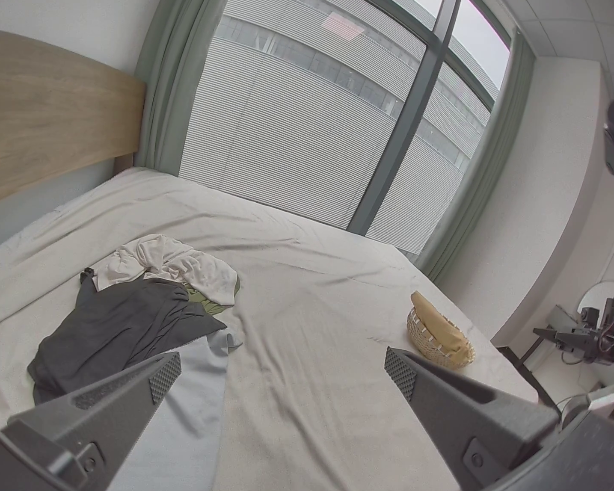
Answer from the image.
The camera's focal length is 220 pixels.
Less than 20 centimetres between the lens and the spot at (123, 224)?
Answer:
no
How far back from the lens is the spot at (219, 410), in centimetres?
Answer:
Roughly 27.8 centimetres from the viewpoint.
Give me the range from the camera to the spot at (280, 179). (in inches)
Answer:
56.0 inches or so.
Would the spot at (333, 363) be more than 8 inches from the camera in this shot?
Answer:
yes
